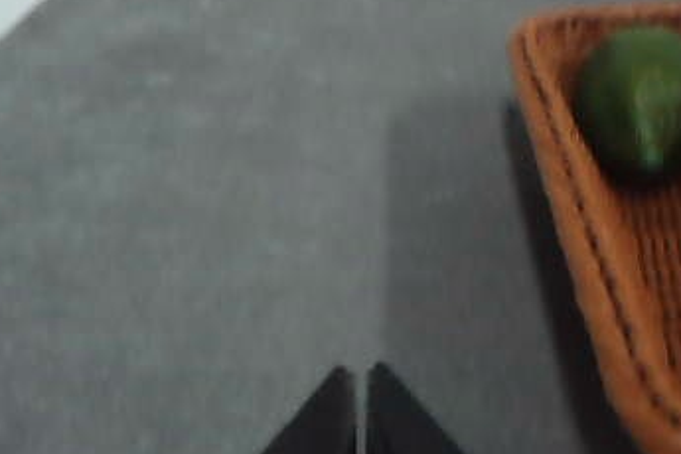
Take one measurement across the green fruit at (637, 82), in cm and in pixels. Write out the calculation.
True span ≈ 7.3 cm
Opposite edges: (621, 27), (666, 183)
Apparent span = √((666 - 621)² + (183 - 27)²) = 162 px
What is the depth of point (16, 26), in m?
0.66
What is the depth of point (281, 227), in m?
0.39
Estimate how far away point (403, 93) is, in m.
0.51
